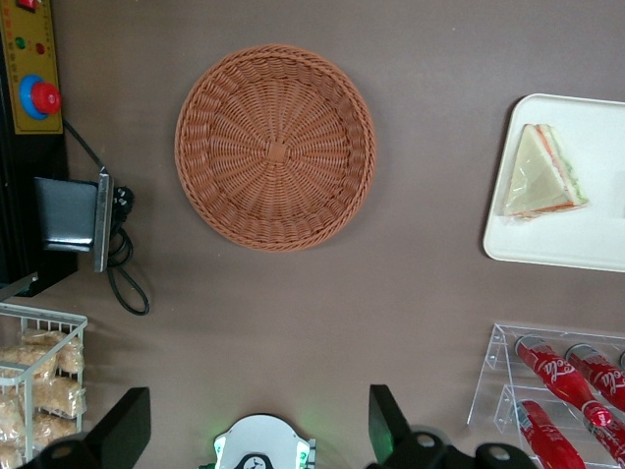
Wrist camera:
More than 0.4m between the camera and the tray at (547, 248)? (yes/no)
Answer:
yes
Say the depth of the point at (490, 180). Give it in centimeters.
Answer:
61.4cm
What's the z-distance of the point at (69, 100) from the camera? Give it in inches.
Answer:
23.3in
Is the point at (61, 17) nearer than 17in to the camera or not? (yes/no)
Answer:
no
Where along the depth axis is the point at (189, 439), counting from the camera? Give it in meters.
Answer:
0.764m
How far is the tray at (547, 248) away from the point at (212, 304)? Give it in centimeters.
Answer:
58.9cm
